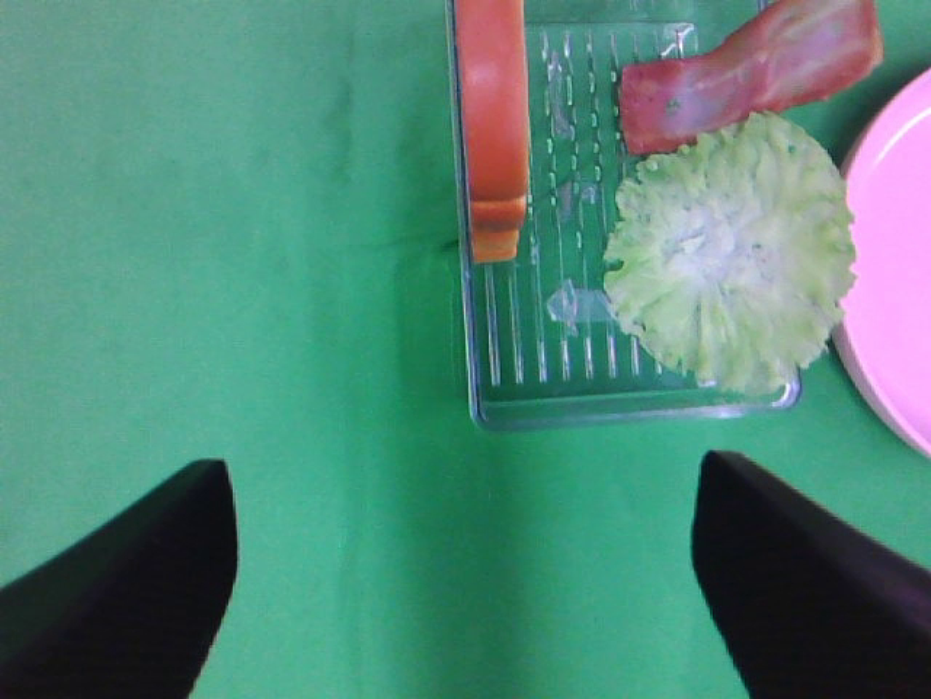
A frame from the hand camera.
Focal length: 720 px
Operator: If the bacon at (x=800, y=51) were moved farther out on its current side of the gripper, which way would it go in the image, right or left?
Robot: right
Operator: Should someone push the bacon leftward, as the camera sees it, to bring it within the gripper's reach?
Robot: yes
